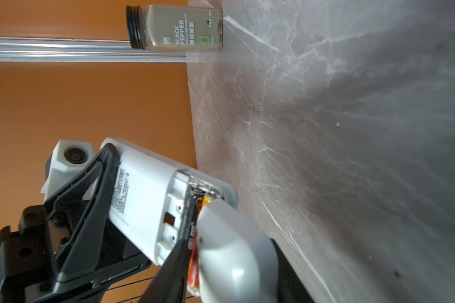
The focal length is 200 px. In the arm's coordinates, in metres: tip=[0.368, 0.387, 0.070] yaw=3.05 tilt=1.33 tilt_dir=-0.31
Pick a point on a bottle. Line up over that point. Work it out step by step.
Bottle: at (163, 27)
Going straight down, the gripper lands at: (317, 228)
Gap right in the image ≈ -0.173 m
Gap up in the image ≈ 0.126 m
Image right, in the arm's axes = (cos(yaw), sin(yaw)) = (cos(3.05), sin(3.05)) = (-0.996, 0.091)
Image up, in the arm's axes = (-sin(yaw), cos(yaw)) = (-0.091, -0.996)
Move = gap right × image right + gap up × image up = -0.173 × (-0.996, 0.091) + 0.126 × (-0.091, -0.996) = (0.161, -0.141) m
New position = tip + move = (0.368, 0.387) + (0.161, -0.141) = (0.529, 0.246) m
Length of the move = √(0.161² + (-0.141)²) = 0.214 m
Lined up before moving (within 0.02 m)? 0.214 ≥ 0.02, so no
